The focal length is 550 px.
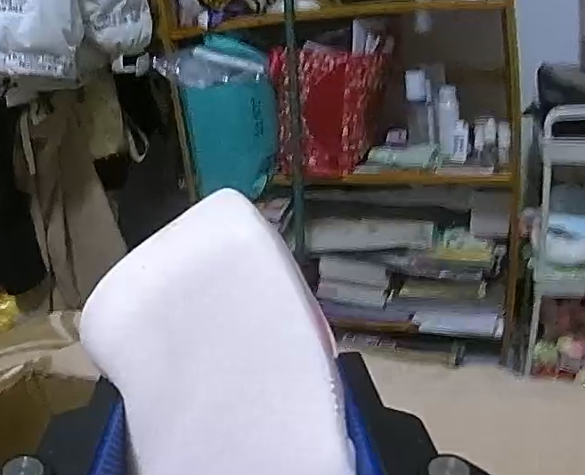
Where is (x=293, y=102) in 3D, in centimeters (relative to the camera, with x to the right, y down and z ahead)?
(0.4, -25.2, 100.8)

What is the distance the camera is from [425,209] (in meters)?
1.121

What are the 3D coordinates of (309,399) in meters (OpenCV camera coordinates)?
(0.004, 0.030, 0.100)

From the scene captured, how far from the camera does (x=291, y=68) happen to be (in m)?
0.990

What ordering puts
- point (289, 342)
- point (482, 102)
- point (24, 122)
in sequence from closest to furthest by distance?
1. point (289, 342)
2. point (24, 122)
3. point (482, 102)

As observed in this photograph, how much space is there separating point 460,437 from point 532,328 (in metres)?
0.589

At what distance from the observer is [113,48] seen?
3.220 feet

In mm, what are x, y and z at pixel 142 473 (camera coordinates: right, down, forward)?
(-28, 47, 98)

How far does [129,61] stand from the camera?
3.327 ft

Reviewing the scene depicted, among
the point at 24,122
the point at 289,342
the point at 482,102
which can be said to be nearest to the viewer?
the point at 289,342

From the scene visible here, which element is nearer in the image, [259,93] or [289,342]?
[289,342]

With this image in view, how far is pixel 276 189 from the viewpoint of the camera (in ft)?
3.714

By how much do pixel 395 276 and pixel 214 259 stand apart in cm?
107.4

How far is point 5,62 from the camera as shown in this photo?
0.774 metres

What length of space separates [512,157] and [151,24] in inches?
29.50

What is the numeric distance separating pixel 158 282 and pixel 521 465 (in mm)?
354

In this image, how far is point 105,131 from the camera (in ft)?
3.744

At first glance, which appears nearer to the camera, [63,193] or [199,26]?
[199,26]

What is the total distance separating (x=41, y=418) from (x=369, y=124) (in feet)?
2.943

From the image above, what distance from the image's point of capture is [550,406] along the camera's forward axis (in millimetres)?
413

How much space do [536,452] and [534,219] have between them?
63.9cm

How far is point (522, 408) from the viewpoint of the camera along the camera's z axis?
0.419 m
